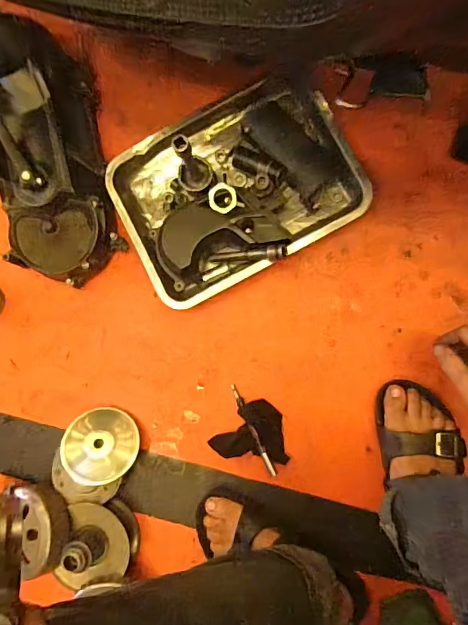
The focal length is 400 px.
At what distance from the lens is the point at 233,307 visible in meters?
0.629

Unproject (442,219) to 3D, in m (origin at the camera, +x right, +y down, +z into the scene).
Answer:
(0.312, -0.139, 0.595)

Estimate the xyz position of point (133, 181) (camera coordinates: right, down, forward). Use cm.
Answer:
(-16.1, -20.9, 66.2)

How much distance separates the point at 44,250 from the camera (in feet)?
2.044

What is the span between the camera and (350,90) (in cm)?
60.8

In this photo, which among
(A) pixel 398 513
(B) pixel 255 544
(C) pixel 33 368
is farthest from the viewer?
(C) pixel 33 368

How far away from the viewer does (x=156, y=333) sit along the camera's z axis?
652 mm

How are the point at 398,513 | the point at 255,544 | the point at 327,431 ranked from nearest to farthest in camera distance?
the point at 398,513, the point at 255,544, the point at 327,431

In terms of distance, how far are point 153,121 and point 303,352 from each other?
1.533 feet

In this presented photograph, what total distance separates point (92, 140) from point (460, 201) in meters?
0.584

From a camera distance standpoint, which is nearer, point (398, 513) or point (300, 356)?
point (398, 513)

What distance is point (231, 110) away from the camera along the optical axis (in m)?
0.638

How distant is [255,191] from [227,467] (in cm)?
42.2

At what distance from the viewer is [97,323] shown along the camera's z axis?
2.242 ft

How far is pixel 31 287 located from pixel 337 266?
52.4 centimetres

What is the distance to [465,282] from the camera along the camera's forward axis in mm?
580

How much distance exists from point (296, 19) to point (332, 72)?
85mm

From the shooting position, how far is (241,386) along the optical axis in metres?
0.624

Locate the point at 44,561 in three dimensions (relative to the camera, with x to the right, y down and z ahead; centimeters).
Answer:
(-27.1, 35.6, 56.8)

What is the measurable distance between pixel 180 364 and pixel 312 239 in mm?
283

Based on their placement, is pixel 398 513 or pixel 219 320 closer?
pixel 398 513

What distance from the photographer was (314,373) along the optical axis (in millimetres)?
612

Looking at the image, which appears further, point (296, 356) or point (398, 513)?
point (296, 356)
